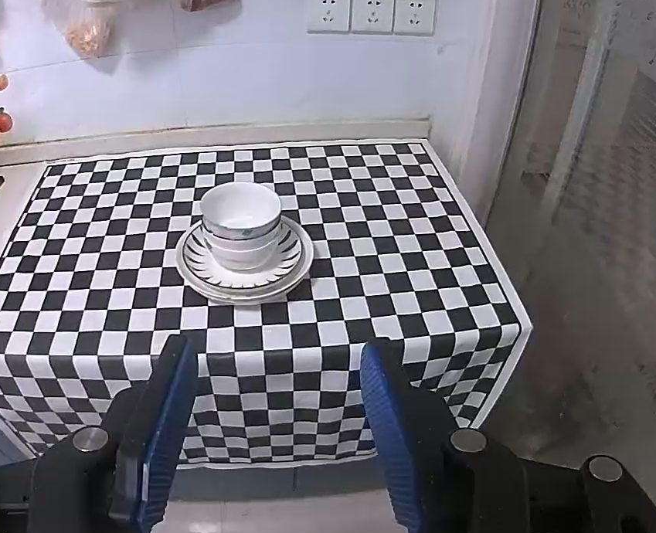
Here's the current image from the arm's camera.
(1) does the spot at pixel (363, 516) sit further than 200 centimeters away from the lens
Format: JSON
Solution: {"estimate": false}
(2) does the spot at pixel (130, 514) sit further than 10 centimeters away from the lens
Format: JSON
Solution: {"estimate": false}
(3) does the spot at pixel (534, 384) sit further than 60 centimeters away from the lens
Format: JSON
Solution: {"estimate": true}
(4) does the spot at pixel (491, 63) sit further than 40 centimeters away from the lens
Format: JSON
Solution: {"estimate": true}
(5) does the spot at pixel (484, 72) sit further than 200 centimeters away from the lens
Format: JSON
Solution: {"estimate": false}
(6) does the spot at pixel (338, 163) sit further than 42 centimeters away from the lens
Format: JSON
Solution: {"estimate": true}
